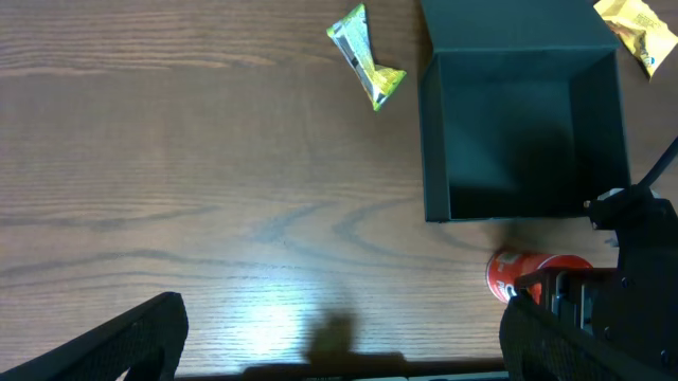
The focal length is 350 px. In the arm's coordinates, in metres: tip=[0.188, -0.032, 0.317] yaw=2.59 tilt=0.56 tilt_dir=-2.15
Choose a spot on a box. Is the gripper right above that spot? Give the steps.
Box: at (523, 142)
Spot straight below the gripper: (335, 247)
Gap right in the image ≈ 0.237 m
Gap up in the image ≈ 0.134 m
Image right, in the arm's axes = (cos(yaw), sin(yaw)) = (cos(2.59), sin(2.59)) = (-0.852, 0.524)
Image up, in the arm's axes = (-sin(yaw), cos(yaw)) = (-0.524, -0.852)
Move = gap right × image right + gap up × image up = 0.237 × (-0.852, 0.524) + 0.134 × (-0.524, -0.852) = (-0.272, 0.010) m
New position = tip + move = (0.188, -0.032) + (-0.272, 0.010) = (-0.084, -0.022) m
Length of the move = √((-0.272)² + 0.010²) = 0.272 m
Lined up (within 0.02 m)? 0.272 ≥ 0.02, so no
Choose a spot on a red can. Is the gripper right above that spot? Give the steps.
Red can: at (512, 264)
Spot straight below the gripper: (335, 247)
Gap right in the image ≈ 0.194 m
Gap up in the image ≈ -0.014 m
Image right, in the arm's axes = (cos(yaw), sin(yaw)) = (cos(2.59), sin(2.59)) = (-0.852, 0.524)
Image up, in the arm's axes = (-sin(yaw), cos(yaw)) = (-0.524, -0.852)
Move = gap right × image right + gap up × image up = 0.194 × (-0.852, 0.524) + (-0.014) × (-0.524, -0.852) = (-0.158, 0.114) m
New position = tip + move = (0.188, -0.032) + (-0.158, 0.114) = (0.030, 0.082) m
Length of the move = √((-0.158)² + 0.114²) = 0.195 m
Lined up (within 0.02 m)? 0.195 ≥ 0.02, so no
